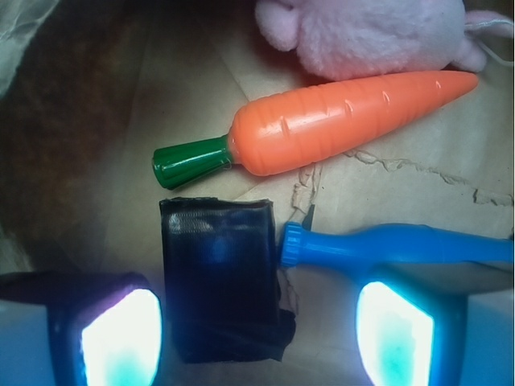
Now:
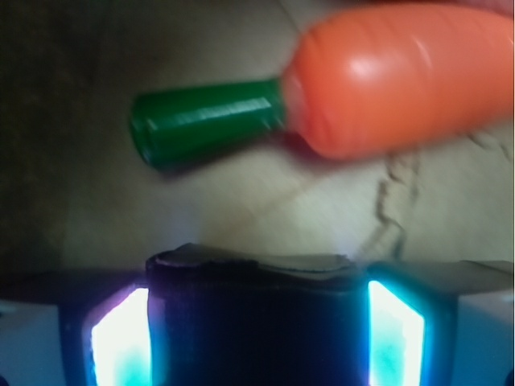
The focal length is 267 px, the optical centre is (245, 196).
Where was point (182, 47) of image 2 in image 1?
[178, 107]
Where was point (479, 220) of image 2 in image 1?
[363, 209]
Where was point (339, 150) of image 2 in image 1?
[257, 171]
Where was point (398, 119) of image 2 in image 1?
[282, 156]
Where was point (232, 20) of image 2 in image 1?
[206, 90]
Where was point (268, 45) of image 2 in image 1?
[227, 105]
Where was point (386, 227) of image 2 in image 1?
[299, 212]
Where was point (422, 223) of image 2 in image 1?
[322, 210]
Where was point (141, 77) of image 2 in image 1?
[155, 125]
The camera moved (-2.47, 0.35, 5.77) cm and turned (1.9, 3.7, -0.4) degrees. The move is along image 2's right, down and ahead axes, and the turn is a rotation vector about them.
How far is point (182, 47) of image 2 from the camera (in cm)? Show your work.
In image 1: (178, 107)
Lens distortion: small
With the camera's turn undone = (178, 107) rotated by (-1.9, -3.7, 0.4) degrees = (161, 115)
Disparity in y = 115 - 47 = 68 px
Pixels from centre = 115 - 196 = -81 px
Depth = (focal length * move down - pixels from centre * move ahead) / disparity = (267 * 0.35 - (-81) * 5.77) / 68 = (93.45 - (-467.37)) / 68 = 560.82 / 68 = 8.2 cm
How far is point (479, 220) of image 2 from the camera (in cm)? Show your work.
In image 1: (363, 209)
Lens distortion: too large to triangulate
Estimated depth: about 8.0 cm
